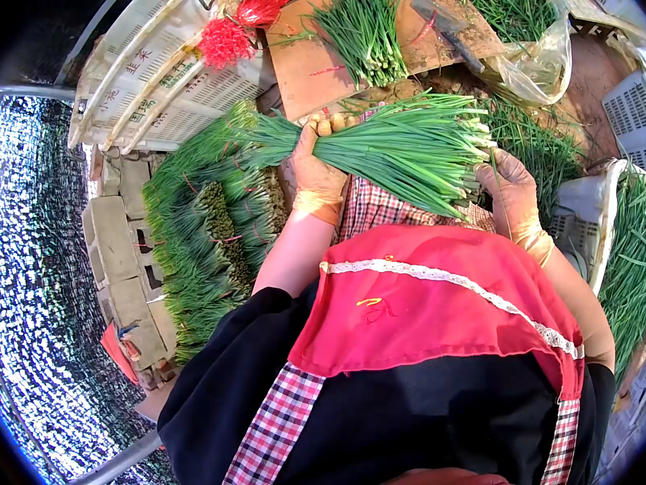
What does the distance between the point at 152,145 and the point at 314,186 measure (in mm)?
843

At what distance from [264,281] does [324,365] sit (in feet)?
0.677

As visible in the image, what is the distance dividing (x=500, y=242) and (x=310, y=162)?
0.244m

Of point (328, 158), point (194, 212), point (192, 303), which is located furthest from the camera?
point (192, 303)

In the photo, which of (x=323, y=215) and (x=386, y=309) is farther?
(x=323, y=215)

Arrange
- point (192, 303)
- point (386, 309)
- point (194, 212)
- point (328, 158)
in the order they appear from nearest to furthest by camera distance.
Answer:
point (386, 309) < point (328, 158) < point (194, 212) < point (192, 303)

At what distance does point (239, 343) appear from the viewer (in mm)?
153

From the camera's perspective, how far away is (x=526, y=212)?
0.640 ft

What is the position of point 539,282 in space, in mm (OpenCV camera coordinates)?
(179, 35, 146)

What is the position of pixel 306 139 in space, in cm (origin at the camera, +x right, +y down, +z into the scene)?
(-2.3, -13.4, 30.6)

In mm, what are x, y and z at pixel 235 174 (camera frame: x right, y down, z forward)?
(-308, -238, 815)

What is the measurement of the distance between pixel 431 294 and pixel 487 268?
0.172ft

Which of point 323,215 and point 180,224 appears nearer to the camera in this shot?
point 323,215

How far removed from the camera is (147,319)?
2.836 ft

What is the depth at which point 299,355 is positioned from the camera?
140 millimetres

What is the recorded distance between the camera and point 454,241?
17.6cm

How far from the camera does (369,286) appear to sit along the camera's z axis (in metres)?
0.170

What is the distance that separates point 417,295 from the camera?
152 millimetres

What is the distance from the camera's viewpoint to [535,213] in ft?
0.646

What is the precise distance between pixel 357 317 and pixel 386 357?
37 millimetres

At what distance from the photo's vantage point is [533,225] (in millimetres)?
194

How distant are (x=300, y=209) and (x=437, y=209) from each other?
0.180 meters
